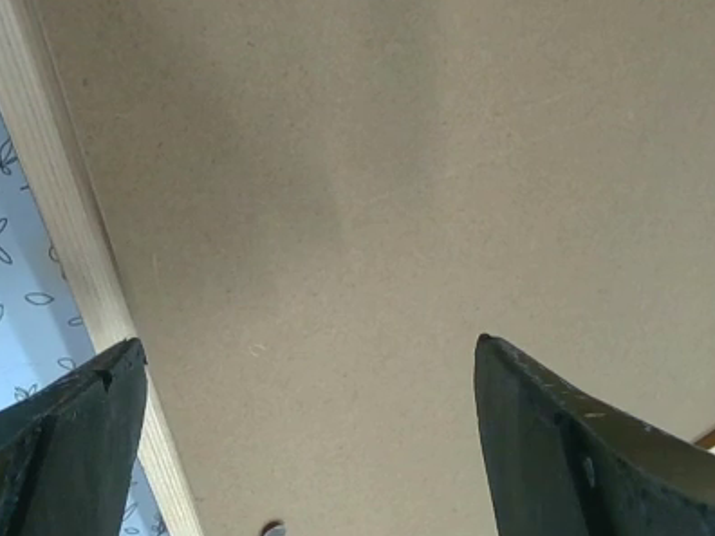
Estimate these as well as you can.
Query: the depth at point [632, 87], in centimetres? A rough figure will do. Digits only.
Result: 22
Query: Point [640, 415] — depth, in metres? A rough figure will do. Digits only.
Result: 0.33
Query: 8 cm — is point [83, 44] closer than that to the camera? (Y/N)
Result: N
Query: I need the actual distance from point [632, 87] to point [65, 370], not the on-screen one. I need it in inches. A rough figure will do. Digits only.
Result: 7
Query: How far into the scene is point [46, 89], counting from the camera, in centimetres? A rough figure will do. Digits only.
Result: 13
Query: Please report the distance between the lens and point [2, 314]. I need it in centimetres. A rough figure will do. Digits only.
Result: 16
